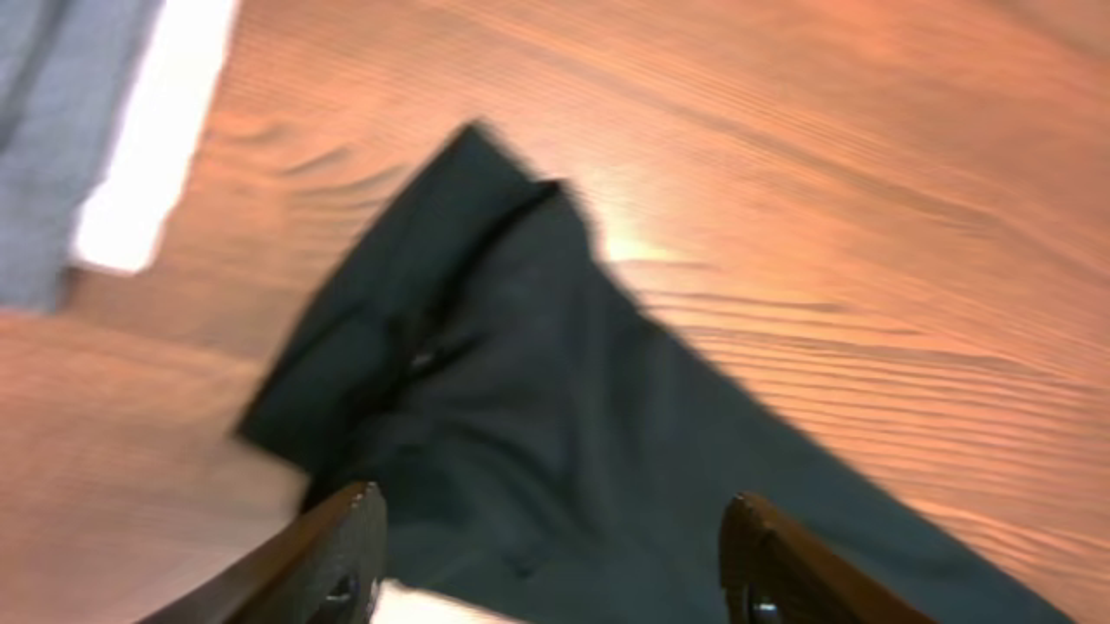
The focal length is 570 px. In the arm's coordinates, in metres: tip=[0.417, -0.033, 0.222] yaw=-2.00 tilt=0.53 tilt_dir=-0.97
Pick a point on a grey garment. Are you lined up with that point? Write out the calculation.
Grey garment: at (75, 40)
Spot straight below the gripper: (436, 371)
Offset right in the picture ≈ -0.150 m
Offset up in the picture ≈ 0.143 m
Picture right, in the arm's axes = (cos(yaw), sin(yaw)) = (cos(-2.00), sin(-2.00)) = (-0.416, -0.909)
Picture up, in the arm's axes = (-sin(yaw), cos(yaw)) = (0.909, -0.416)
Move = offset right × picture right + offset up × picture up = -0.150 × (-0.416, -0.909) + 0.143 × (0.909, -0.416) = (0.192, 0.077) m
Target = tip + move = (0.417, -0.033) + (0.192, 0.077) = (0.609, 0.044) m
Length of the move = √(0.192² + 0.077²) = 0.207 m
Lined up (within 0.02 m)? 0.207 ≥ 0.02, so no
